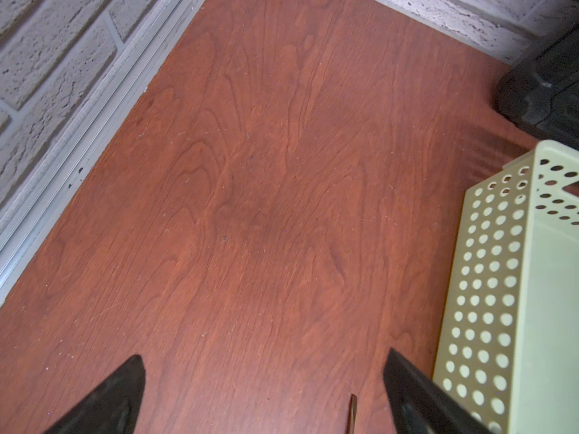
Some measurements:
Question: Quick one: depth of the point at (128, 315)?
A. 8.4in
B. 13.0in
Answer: A

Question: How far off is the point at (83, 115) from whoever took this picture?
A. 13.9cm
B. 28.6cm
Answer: B

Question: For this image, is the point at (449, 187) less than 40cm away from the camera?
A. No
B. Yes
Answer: B

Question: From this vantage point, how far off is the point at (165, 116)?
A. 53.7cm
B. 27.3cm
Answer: B

